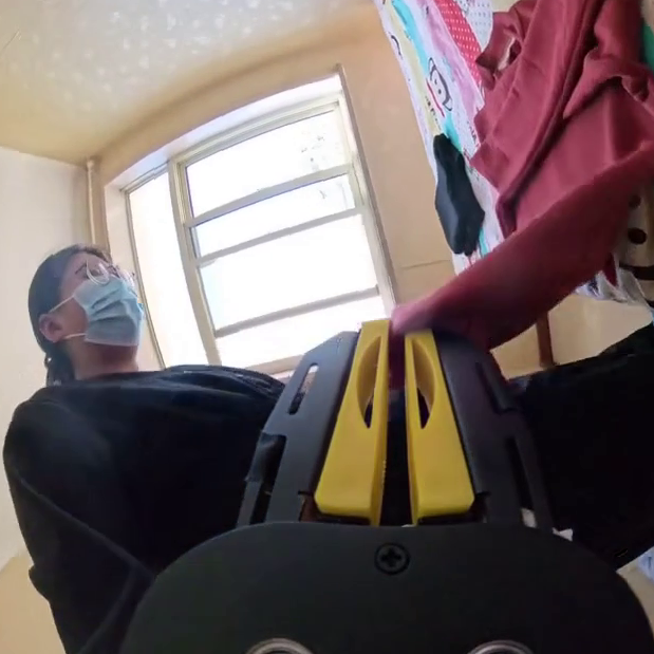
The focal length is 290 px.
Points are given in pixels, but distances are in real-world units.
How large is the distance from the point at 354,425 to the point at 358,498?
21 mm

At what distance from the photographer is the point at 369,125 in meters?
1.374

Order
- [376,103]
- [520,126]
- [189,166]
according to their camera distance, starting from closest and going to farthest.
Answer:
[520,126] → [376,103] → [189,166]

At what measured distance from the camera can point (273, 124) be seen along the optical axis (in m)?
1.650

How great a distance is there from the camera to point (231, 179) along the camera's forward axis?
1.801m

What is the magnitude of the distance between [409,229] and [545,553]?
5.131ft

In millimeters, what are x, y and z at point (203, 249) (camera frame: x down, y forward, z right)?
(-518, 1935, -860)

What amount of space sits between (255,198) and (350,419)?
76.00 inches

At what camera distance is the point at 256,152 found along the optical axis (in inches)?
68.18

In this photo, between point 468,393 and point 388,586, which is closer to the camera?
point 388,586

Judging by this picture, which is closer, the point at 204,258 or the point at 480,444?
the point at 480,444

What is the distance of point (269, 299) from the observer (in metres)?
1.880

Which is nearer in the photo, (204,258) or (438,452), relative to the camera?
(438,452)

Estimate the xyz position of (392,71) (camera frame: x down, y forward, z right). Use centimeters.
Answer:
(-141.9, 125.2, 28.2)

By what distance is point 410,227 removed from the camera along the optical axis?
56.85 inches

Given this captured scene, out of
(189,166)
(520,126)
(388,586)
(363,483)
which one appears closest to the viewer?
(388,586)

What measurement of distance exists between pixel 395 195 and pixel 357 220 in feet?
0.994

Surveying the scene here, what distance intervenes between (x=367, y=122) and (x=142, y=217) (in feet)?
6.062

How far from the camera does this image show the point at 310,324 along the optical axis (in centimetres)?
184.9

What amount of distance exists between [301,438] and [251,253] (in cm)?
189.8

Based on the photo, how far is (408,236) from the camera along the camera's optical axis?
4.772 ft

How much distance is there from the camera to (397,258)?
1.490m

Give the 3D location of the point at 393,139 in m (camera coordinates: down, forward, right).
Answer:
(-0.997, 1.363, 0.312)
